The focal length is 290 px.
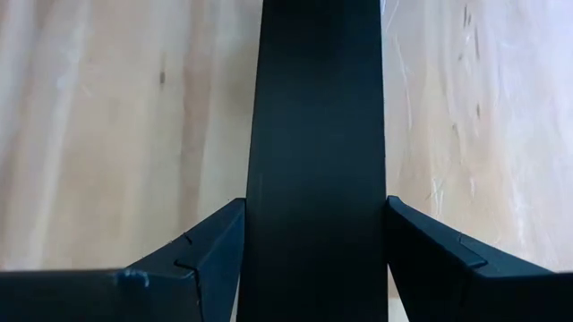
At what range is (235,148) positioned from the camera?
15.8 centimetres

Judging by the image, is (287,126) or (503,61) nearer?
(287,126)

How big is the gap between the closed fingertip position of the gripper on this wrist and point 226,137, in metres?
0.07

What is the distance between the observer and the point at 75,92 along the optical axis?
0.17m

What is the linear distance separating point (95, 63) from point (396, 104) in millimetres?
175

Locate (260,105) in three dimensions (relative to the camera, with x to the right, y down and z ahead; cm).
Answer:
(-1.0, -2.0, 10.2)

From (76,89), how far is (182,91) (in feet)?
0.21

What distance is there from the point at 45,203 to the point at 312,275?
15.7cm

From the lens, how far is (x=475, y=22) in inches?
6.45

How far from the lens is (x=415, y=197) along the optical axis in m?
0.15

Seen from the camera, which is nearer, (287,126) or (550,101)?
(287,126)

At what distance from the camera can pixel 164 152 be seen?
0.523ft

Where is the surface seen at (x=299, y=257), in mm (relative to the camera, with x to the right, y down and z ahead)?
(4, 29, 88)

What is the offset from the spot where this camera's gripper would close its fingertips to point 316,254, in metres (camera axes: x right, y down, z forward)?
(-0.002, 0.009, -0.021)

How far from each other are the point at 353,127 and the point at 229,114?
8.5cm

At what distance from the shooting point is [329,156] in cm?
9.5

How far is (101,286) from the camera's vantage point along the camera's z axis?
0.109 ft

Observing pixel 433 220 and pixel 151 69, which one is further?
pixel 151 69

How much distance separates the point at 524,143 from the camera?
0.15 metres

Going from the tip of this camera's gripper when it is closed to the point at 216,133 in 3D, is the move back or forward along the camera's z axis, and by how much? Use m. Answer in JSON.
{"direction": "forward", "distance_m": 0.051}

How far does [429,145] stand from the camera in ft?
0.51

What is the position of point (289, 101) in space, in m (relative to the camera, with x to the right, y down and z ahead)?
(0.001, -0.021, 0.101)

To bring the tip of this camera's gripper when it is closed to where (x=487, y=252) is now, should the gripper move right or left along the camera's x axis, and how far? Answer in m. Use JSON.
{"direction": "right", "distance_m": 0.035}

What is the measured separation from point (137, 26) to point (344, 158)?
15.6 cm
